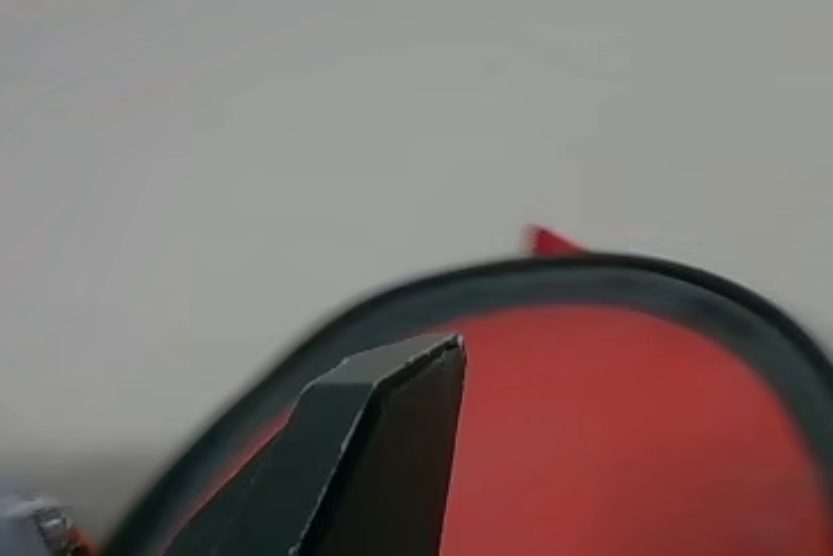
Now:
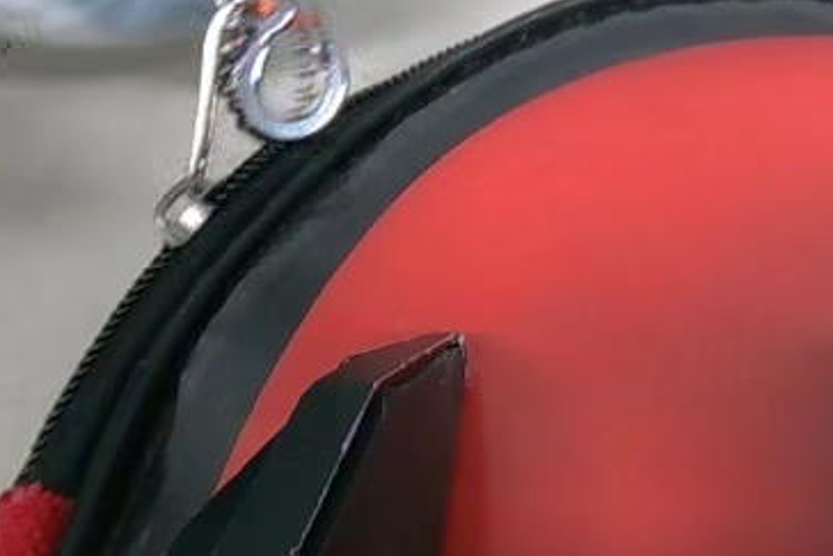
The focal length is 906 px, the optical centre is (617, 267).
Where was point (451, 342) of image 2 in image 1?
on the gripper
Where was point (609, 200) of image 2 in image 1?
hidden
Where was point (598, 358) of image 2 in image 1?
hidden
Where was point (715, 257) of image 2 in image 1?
hidden
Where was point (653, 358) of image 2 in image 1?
hidden
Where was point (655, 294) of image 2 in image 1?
hidden
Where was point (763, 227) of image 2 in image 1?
hidden
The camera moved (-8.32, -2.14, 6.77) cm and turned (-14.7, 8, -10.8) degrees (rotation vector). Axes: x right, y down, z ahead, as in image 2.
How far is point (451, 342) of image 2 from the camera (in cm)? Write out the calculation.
In image 1: it moves with the camera, so can't triangulate
Depth by eye ~ 10.1 cm
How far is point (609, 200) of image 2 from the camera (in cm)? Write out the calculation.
In image 1: hidden, so can't triangulate
Depth by eye ~ 11.7 cm
